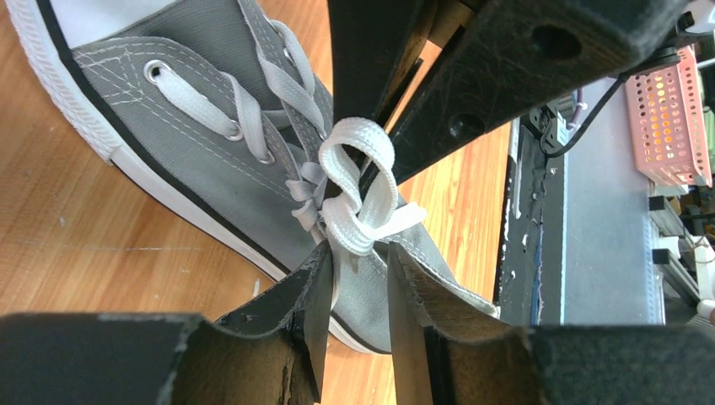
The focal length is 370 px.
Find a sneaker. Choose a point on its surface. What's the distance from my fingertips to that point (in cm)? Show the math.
Where the fingertips would meet: at (360, 248), depth ≈ 14.9 cm
Sneaker: at (182, 84), depth ≈ 12.9 cm
Ahead = object depth - fingertip depth = 12.9 - 14.9 = -2.0 cm
Right of the fingertips ≈ -6.3 cm
Down from the fingertips ≈ -6.1 cm
Distance = √(ahead² + right² + down²) = √((-2.0)² + (-6.3)² + (-6.1)²) = 9.0 cm
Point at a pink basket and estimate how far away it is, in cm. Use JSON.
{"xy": [661, 92], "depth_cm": 67.2}
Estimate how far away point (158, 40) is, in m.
0.12
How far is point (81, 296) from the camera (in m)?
0.14
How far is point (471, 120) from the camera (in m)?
0.08
